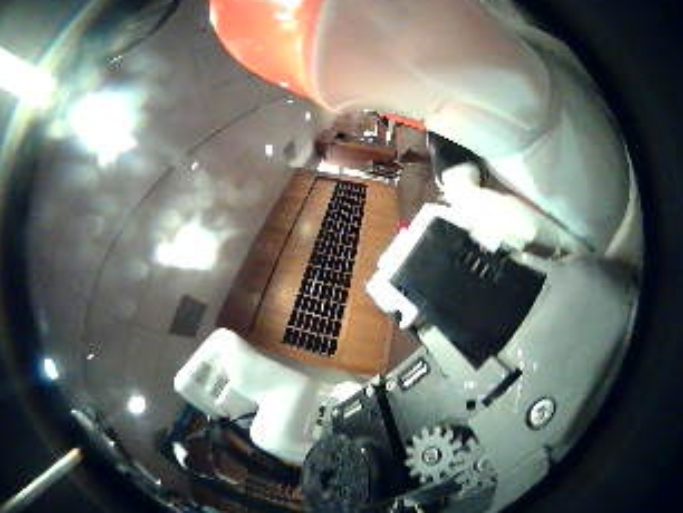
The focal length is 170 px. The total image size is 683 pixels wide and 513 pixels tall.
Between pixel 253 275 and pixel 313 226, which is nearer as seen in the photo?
pixel 253 275

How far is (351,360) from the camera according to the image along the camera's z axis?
8.461 ft

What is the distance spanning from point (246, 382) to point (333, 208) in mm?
4070

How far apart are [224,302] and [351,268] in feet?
8.583

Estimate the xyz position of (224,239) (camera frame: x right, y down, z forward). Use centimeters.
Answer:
(-201.8, -27.0, 253.8)

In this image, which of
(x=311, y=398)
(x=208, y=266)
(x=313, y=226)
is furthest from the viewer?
(x=313, y=226)

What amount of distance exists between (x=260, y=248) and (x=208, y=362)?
11.443ft

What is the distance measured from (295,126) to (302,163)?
124.0 centimetres

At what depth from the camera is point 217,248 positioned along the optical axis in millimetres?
2413

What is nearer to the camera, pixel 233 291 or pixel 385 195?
pixel 233 291

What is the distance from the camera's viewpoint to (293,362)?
98.59 inches

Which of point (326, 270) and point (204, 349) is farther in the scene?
point (326, 270)

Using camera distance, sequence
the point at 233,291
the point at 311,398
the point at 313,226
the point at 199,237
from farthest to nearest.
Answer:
the point at 313,226
the point at 233,291
the point at 199,237
the point at 311,398

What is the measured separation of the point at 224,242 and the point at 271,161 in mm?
1994

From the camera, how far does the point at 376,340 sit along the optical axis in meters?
2.741

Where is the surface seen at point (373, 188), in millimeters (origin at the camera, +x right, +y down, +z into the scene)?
(874, -1802, 4277)

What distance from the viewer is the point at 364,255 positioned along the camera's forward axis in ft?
11.271

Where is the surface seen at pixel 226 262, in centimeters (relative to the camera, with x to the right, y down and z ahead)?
(-209.3, 12.4, 271.7)

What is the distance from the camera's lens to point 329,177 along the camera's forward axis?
4466mm

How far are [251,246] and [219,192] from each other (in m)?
1.454

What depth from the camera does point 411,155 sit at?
1.232 meters

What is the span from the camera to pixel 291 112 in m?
3.091

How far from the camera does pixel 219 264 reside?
254.2cm
